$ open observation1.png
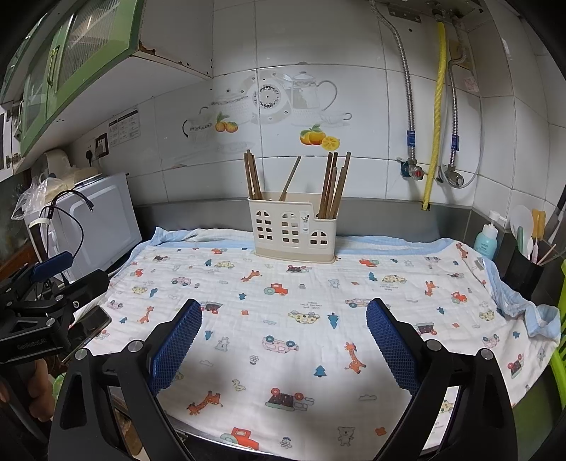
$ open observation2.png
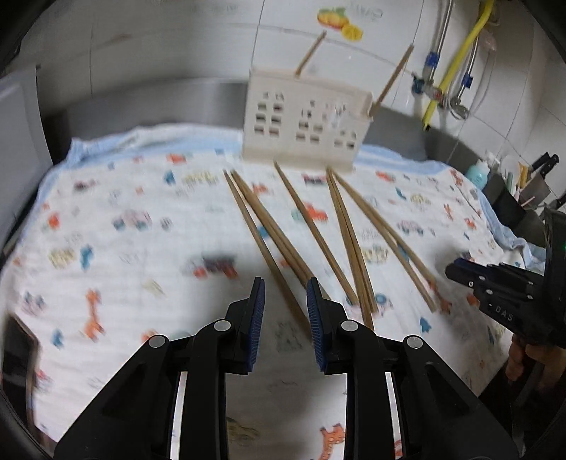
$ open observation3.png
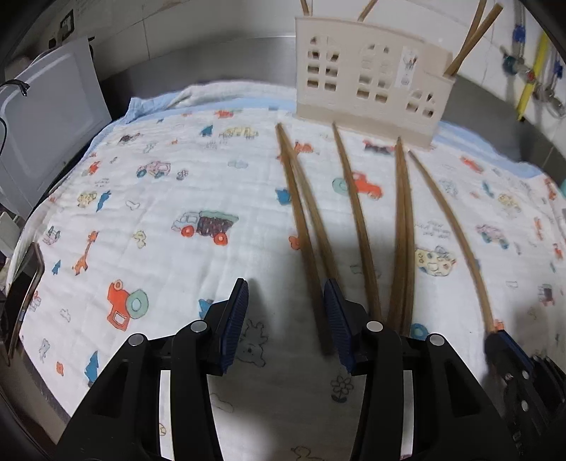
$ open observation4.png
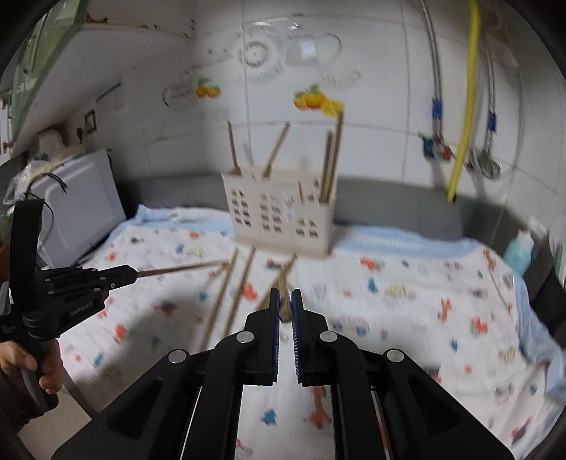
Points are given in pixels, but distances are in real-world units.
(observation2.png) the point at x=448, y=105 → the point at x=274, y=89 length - 20 inches.
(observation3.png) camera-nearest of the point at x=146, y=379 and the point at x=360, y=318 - The point at x=146, y=379.
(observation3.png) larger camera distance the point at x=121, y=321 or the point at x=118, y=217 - The point at x=118, y=217.
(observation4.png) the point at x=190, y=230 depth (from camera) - 19 inches.
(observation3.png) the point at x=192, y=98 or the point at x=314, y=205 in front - The point at x=314, y=205.
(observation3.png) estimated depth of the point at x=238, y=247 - 6 inches.
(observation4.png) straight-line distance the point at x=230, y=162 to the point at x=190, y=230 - 7 inches.
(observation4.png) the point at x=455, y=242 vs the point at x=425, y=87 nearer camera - The point at x=425, y=87.
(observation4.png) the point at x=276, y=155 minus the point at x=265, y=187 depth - 4 inches.
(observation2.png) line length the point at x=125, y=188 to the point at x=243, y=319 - 11 inches.
